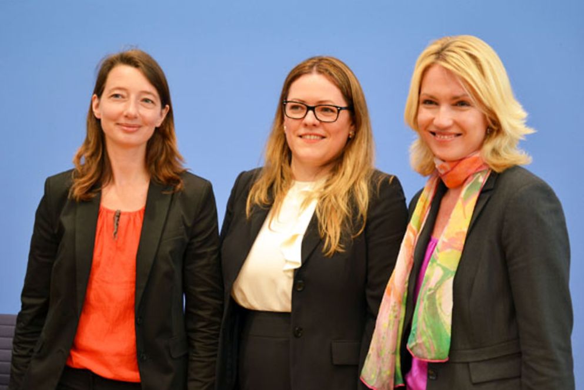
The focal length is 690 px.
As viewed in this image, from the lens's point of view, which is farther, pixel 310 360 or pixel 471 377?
pixel 310 360

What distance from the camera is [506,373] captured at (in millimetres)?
1737

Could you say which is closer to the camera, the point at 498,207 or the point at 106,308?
the point at 498,207

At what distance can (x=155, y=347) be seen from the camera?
7.09ft

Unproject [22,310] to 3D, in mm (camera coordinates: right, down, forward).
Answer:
(-898, 383, 2285)

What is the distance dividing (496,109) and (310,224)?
0.67 m

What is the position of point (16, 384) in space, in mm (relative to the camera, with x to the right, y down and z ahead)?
(-917, 632, 2283)

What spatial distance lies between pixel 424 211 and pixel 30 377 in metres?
1.35

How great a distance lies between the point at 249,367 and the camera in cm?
218

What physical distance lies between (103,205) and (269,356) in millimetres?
733

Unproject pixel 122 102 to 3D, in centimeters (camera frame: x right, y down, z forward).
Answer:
(-55, -30, 223)

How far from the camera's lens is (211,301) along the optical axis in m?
2.28

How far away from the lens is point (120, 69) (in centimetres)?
225

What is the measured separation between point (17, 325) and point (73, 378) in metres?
0.32

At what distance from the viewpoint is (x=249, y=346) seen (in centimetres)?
218

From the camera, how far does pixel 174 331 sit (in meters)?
2.22

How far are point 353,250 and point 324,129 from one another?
40cm

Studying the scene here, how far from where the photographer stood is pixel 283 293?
214 cm

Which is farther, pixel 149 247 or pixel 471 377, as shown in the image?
pixel 149 247

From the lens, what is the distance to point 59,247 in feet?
7.28

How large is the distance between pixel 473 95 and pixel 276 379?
104 centimetres
